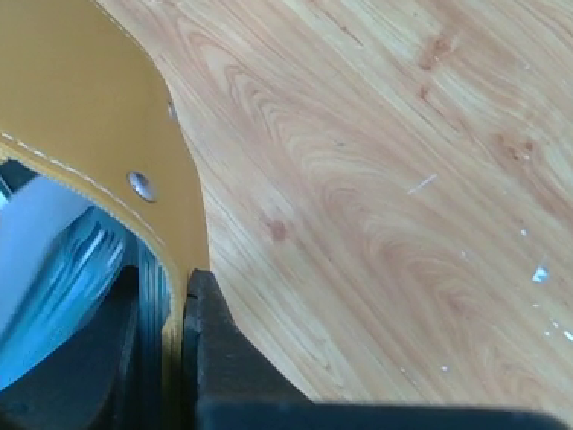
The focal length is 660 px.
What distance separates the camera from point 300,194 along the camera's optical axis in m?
0.478

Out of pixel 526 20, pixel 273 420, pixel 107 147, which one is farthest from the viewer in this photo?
pixel 526 20

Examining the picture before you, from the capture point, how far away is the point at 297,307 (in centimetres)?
46.5

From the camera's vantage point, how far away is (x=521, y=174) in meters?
0.458

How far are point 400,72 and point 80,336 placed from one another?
1.366 feet

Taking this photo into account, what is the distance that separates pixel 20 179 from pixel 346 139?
0.886ft

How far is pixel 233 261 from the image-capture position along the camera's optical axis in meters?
0.477

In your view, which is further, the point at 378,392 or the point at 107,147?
the point at 378,392

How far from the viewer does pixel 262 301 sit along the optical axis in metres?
0.469

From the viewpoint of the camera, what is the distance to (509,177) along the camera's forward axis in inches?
18.06

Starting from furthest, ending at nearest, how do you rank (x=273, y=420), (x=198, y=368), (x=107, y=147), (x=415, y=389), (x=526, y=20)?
(x=526, y=20)
(x=415, y=389)
(x=107, y=147)
(x=198, y=368)
(x=273, y=420)

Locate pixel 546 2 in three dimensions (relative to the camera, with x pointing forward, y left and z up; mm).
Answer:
(475, -177, 147)

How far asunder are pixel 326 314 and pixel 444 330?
7.7 cm

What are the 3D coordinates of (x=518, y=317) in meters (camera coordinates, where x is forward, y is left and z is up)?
(0.443, -0.146, -0.066)

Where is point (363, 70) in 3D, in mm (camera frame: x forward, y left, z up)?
(487, -54, 105)

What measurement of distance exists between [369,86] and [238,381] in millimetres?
422

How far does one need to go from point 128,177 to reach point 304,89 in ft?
1.283

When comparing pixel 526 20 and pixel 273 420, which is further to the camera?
pixel 526 20

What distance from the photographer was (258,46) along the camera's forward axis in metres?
0.503

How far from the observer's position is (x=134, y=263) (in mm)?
122

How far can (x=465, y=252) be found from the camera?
1.492ft

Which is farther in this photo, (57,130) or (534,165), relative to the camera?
(534,165)
